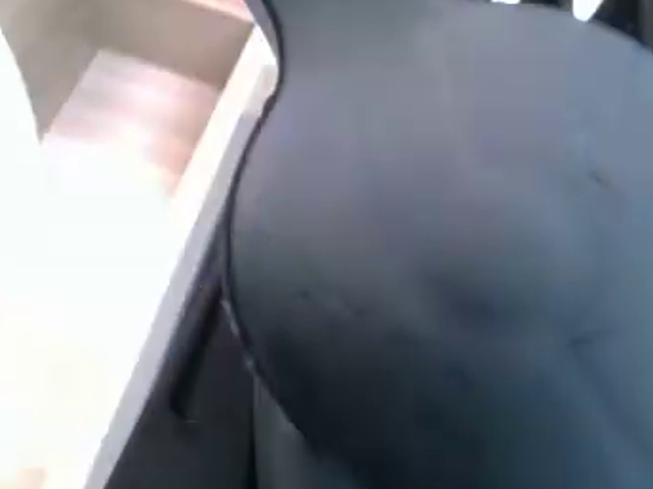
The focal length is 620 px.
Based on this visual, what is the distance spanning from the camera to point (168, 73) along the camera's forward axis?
3.096 ft

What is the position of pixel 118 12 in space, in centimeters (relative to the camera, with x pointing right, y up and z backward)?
(-29.2, 32.7, -87.9)

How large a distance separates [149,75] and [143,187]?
0.22 meters

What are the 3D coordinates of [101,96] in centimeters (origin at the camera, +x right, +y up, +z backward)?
(-32.5, 21.5, -90.0)

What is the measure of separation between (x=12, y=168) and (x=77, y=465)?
0.26m

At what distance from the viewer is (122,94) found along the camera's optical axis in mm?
917

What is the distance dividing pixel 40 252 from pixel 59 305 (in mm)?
75

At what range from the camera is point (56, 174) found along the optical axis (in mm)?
802

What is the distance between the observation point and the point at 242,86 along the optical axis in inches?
31.19

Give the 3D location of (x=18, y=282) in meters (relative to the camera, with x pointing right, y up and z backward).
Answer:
(-0.354, -0.044, -0.707)

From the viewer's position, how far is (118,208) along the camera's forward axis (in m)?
0.80

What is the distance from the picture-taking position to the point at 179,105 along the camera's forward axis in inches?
36.76

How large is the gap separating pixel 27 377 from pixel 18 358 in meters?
0.02

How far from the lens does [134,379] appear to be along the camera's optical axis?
1.683 feet

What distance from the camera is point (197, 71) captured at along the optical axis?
92.8 centimetres

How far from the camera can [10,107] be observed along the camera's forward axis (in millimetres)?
501
